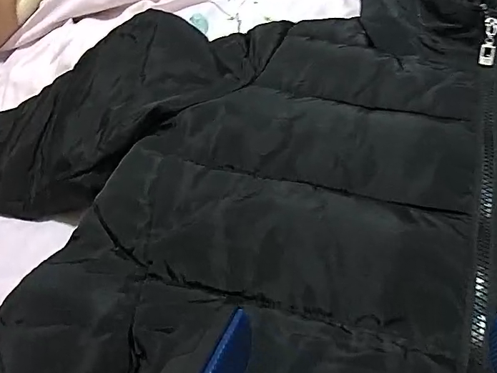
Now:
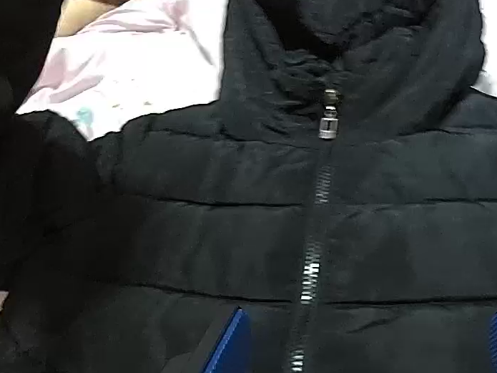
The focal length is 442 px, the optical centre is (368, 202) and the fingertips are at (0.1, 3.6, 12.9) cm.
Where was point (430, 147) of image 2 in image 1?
out of view
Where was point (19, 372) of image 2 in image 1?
[115, 273]
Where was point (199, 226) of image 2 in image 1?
[354, 126]
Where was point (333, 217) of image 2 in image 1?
out of view
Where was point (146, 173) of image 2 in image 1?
[285, 71]
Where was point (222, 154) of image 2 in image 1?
[374, 62]
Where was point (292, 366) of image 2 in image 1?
[475, 283]
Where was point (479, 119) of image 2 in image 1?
out of view
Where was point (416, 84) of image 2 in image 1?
out of view
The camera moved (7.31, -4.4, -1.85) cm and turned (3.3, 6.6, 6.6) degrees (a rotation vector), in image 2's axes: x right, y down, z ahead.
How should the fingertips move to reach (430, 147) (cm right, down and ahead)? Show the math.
Same point in image 1: out of view, so can't triangulate
Depth by eye ~ 32.9 cm
Right of the camera = (x - centre x) * depth / focal length = (430 - 368) * 32.9 / 442 = 4.6 cm
Down from the camera = (y - centre y) * depth / focal length = (147 - 202) * 32.9 / 442 = -4.1 cm
From the fingertips = (right, down, depth) - fingertips = (4.6, -4.1, 32.9) - (0.1, 3.6, 12.9) = (4.5, -7.7, 20.0) cm
Between the fingers? no
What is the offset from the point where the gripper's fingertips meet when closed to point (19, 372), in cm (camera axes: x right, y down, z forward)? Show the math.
Same point in image 1: (115, 273)
Lens distortion: too large to triangulate
Depth by eye ~ 19.6 cm
Right of the camera ~ -21.9 cm
Down from the camera ~ 10.7 cm
From the fingertips = (right, down, depth) - fingertips = (-21.9, 10.7, 19.6) - (0.1, 3.6, 12.9) = (-22.0, 7.1, 6.7) cm
Between the fingers? no
